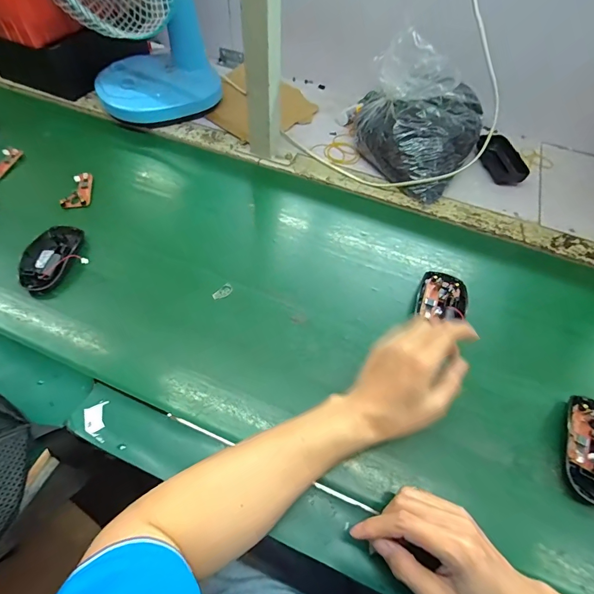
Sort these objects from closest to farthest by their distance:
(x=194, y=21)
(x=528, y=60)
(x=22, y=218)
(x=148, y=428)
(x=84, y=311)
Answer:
(x=148, y=428) < (x=84, y=311) < (x=22, y=218) < (x=194, y=21) < (x=528, y=60)

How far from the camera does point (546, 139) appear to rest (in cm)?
76.0

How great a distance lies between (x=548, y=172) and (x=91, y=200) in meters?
0.757

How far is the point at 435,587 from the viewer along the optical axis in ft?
0.869

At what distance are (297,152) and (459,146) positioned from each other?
10.04 inches

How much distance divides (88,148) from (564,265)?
29.74 inches

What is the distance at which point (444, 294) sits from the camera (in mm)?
461

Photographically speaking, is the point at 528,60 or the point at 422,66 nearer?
the point at 422,66

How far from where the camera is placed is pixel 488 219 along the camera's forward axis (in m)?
0.550

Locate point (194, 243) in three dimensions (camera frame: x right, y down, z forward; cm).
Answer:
(-14.2, -7.4, 49.5)

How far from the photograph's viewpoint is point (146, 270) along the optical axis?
0.470 meters

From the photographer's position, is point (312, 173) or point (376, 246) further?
point (312, 173)

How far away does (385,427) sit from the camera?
317 millimetres

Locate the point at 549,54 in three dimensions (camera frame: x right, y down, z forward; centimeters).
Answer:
(46.6, -44.8, 67.7)

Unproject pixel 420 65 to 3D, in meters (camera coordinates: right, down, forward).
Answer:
(0.183, -0.342, 0.538)

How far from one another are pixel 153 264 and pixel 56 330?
137 mm

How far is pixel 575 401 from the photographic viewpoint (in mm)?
395

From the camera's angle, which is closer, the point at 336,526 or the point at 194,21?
the point at 336,526

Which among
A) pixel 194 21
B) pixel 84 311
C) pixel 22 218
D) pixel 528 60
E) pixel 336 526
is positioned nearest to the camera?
pixel 336 526

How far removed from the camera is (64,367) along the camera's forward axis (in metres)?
0.388

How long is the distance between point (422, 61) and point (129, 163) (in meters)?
0.477

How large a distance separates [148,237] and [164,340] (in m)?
0.157

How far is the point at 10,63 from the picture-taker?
67.3cm
